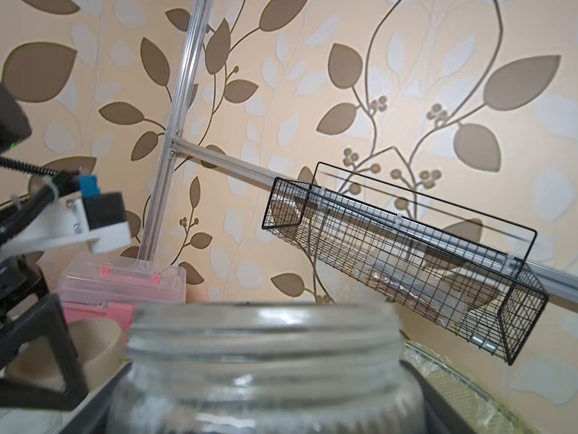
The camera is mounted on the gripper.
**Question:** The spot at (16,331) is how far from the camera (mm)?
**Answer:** About 172 millimeters

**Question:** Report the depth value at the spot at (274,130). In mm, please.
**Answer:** About 707 millimeters

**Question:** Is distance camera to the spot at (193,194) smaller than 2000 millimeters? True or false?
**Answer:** True

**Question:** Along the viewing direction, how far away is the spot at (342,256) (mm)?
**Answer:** About 605 millimeters

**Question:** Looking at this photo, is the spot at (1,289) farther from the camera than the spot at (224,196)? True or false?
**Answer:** False

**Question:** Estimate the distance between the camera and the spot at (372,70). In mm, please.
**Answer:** About 607 millimeters

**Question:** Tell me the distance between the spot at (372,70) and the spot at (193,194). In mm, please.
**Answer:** About 545 millimeters

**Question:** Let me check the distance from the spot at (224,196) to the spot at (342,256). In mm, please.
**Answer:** About 352 millimeters

